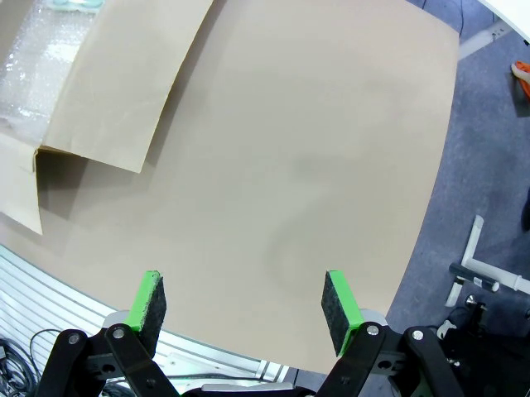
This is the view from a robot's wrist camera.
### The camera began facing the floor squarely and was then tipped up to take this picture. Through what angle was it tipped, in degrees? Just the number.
3

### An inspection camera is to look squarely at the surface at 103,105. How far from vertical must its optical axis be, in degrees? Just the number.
33

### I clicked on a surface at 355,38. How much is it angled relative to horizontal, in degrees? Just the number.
0

